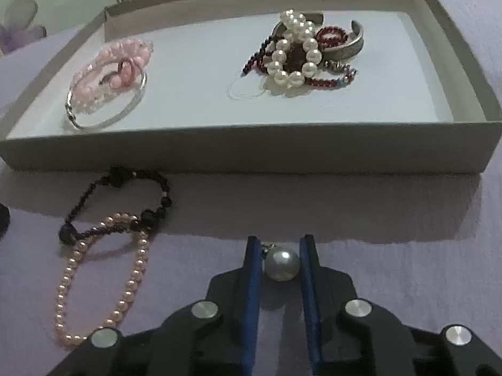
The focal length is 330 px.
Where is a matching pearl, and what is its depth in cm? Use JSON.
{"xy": [282, 263], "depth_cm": 11.5}
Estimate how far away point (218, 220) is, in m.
0.146
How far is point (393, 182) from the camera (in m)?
0.144
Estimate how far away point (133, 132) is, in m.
0.141
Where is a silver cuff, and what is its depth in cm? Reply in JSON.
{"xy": [349, 45], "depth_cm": 20.4}
